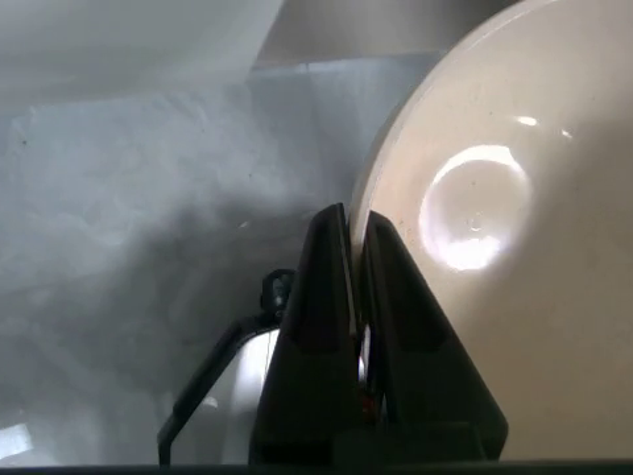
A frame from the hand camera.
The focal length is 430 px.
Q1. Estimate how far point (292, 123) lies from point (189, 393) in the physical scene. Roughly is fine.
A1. approx. 417 millimetres

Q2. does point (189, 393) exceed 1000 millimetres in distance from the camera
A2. no

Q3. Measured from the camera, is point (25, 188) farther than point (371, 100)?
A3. no

